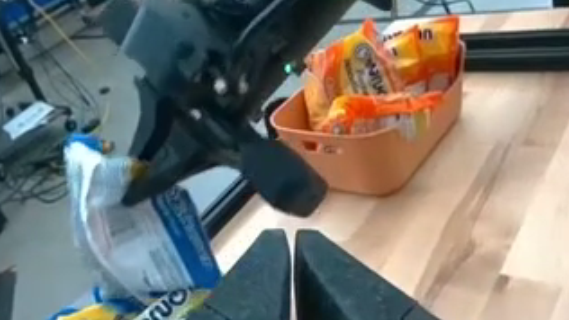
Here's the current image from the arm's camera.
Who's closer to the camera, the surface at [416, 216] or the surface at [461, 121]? the surface at [416, 216]
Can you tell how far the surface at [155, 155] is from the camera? 14.2 inches
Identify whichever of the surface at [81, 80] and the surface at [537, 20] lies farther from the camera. the surface at [81, 80]
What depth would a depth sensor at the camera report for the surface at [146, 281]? 14.8 inches
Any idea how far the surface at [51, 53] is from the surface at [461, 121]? 174.0 inches
